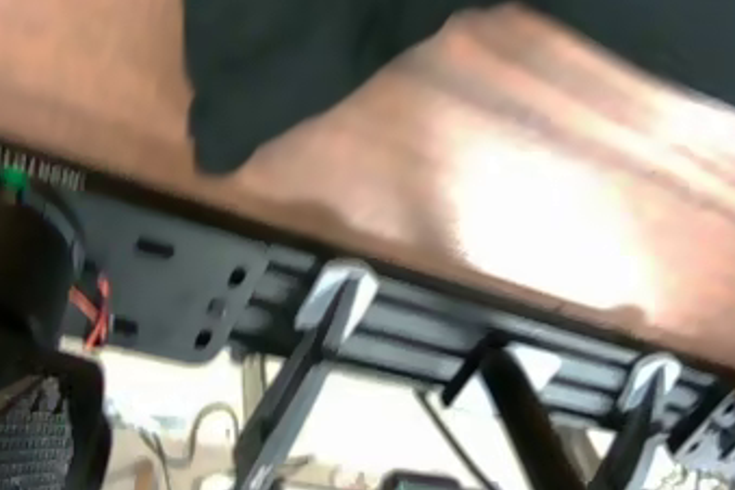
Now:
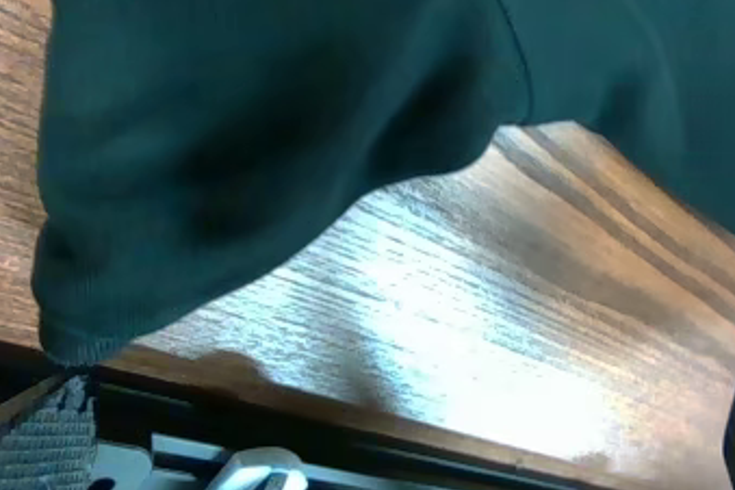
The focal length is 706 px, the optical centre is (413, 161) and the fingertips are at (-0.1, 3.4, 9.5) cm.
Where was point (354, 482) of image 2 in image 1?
[419, 299]
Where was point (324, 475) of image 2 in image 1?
[395, 290]
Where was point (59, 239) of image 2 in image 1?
[200, 101]
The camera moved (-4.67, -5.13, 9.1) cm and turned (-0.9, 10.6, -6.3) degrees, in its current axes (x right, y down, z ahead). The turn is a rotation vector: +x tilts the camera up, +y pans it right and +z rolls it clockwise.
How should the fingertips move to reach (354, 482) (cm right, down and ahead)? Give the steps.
In image 1: (419, 299)
Lens distortion: small
Without the rotation = (419, 299) rotated by (0.9, -10.6, 6.3) degrees = (273, 282)
Disparity in y = 282 - 482 = -200 px
Pixels from centre = 282 - 161 = 121 px
Depth = (focal length * move down - pixels from centre * move ahead) / disparity = (706 * (-5.13) - 121 * 9.1) / (-200) = (-3621.78 - 1101.1) / (-200) = -4722.88 / (-200) = 23.6 cm
Right of the camera = (x - centre x) * depth / focal length = (354 - 413) * 23.6 / 706 = -2.0 cm
Down from the camera = (y - centre y) * depth / focal length = (482 - 161) * 23.6 / 706 = 10.7 cm
Offset = (right, down, depth) - fingertips = (-2.0, 10.7, 23.6) - (-0.1, 3.4, 9.5) = (-1.9, 7.3, 14.1) cm
Between the fingers? no
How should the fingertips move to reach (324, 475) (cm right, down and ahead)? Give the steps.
In image 1: (395, 290)
Lens distortion: small
Without the rotation = (395, 290) rotated by (0.9, -10.6, 6.3) degrees = (249, 271)
Disparity in y = 271 - 475 = -204 px
Pixels from centre = 271 - 161 = 110 px
Depth = (focal length * move down - pixels from centre * move ahead) / disparity = (706 * (-5.13) - 110 * 9.1) / (-204) = (-3621.78 - 1001) / (-204) = -4622.78 / (-204) = 22.7 cm
Right of the camera = (x - centre x) * depth / focal length = (324 - 413) * 22.7 / 706 = -2.9 cm
Down from the camera = (y - centre y) * depth / focal length = (475 - 161) * 22.7 / 706 = 10.1 cm
Offset = (right, down, depth) - fingertips = (-2.9, 10.1, 22.7) - (-0.1, 3.4, 9.5) = (-2.8, 6.7, 13.2) cm
Between the fingers? no
